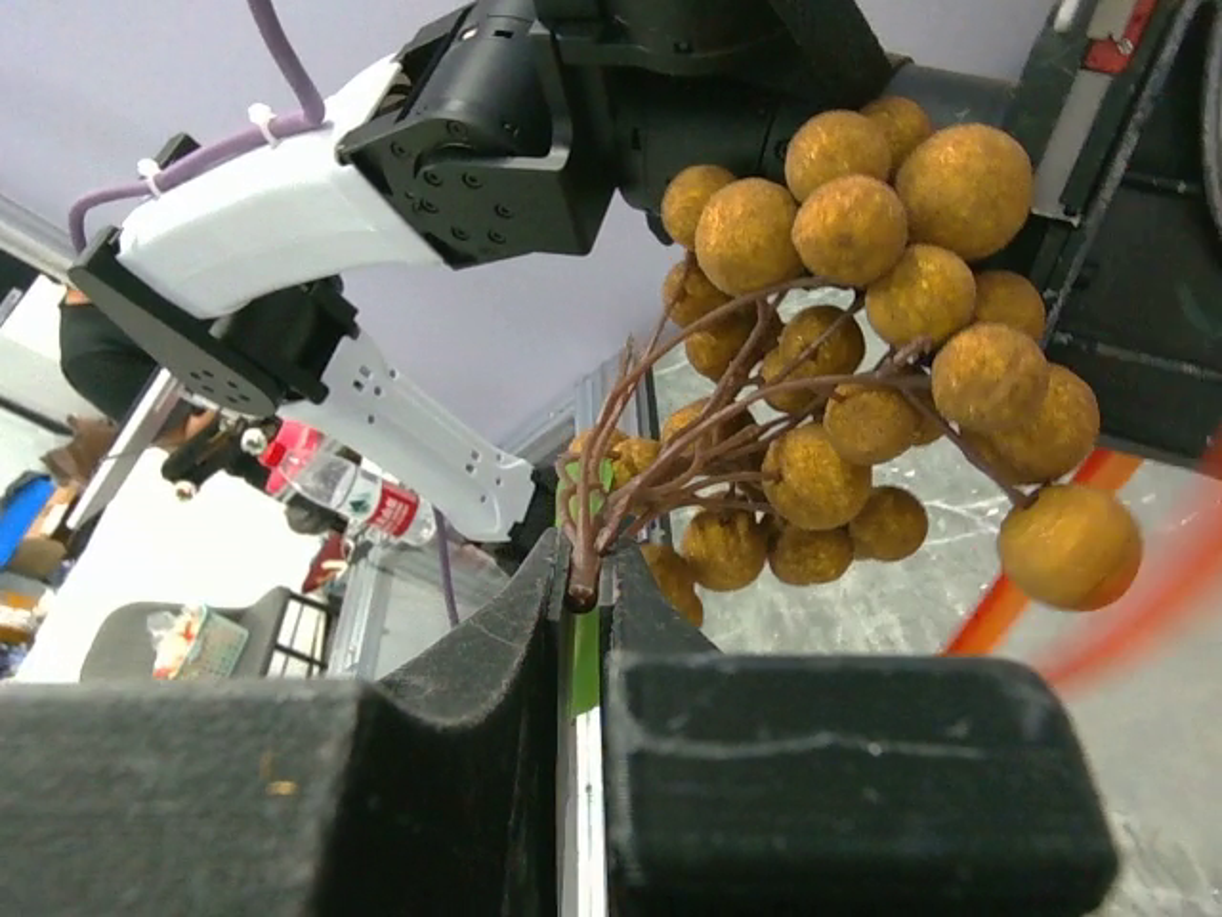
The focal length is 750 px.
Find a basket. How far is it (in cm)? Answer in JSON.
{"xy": [218, 644], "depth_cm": 239.0}
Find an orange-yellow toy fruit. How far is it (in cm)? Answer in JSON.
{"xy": [850, 228], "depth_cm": 14.9}
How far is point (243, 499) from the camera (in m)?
2.862
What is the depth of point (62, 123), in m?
0.669
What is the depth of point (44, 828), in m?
0.030
